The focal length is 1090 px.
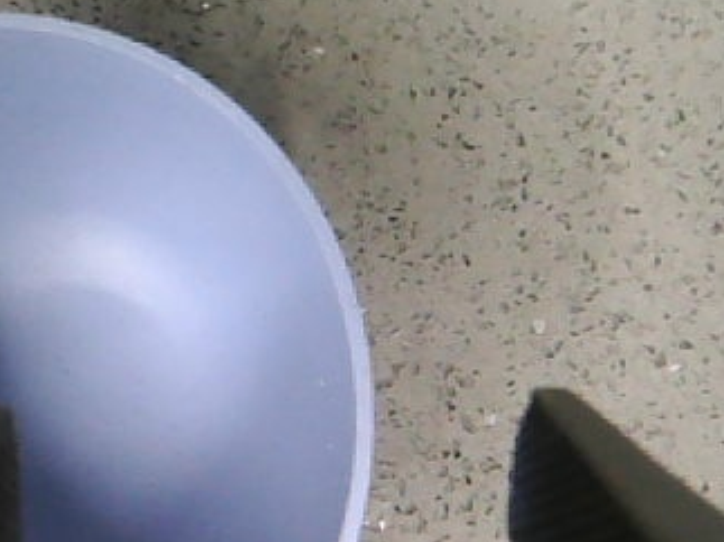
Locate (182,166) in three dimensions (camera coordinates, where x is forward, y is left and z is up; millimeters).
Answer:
(224, 37, 21)

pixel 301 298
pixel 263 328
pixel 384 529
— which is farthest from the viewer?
pixel 384 529

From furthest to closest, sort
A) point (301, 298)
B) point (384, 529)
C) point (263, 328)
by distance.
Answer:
1. point (384, 529)
2. point (263, 328)
3. point (301, 298)

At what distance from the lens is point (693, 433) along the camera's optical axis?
0.26 m

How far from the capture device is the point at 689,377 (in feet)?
0.85

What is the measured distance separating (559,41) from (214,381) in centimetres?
11.9

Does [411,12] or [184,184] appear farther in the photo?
[411,12]

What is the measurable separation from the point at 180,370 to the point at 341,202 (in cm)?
5.6

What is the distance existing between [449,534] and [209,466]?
5.6cm

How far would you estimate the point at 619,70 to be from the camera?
10.71 inches

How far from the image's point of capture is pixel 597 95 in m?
0.27

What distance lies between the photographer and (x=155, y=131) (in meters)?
0.22

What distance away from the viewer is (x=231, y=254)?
232mm

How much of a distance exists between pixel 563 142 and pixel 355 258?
58 millimetres

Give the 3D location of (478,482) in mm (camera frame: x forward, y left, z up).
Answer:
(256, -26, -47)

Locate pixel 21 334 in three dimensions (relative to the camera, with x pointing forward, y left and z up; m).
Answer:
(0.260, 0.082, -0.015)

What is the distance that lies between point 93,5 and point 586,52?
12.7 centimetres

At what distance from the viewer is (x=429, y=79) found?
0.27 metres

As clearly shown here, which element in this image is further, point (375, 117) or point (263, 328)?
point (375, 117)

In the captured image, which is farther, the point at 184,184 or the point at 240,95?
the point at 240,95

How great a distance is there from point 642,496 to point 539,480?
0.66 inches

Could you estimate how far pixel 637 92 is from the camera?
27.1 cm

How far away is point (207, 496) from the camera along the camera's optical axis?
248 millimetres
